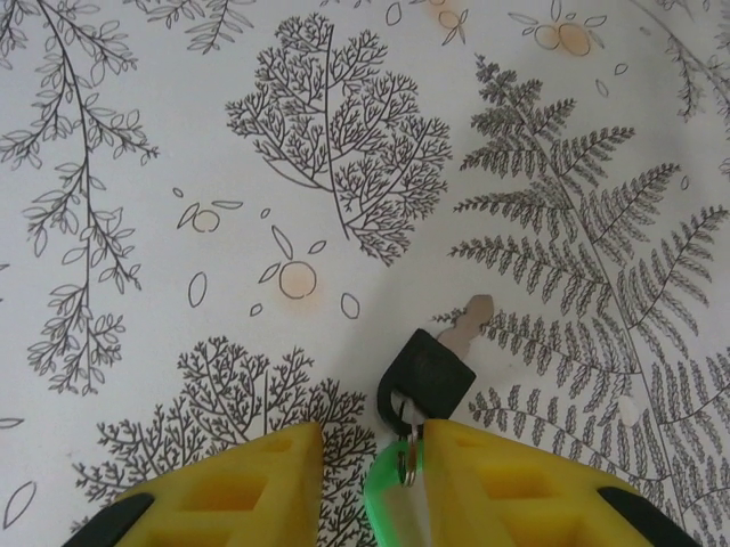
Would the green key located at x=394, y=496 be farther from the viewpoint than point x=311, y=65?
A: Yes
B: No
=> B
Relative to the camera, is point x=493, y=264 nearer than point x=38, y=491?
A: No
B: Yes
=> A
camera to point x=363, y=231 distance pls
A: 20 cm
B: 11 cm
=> B
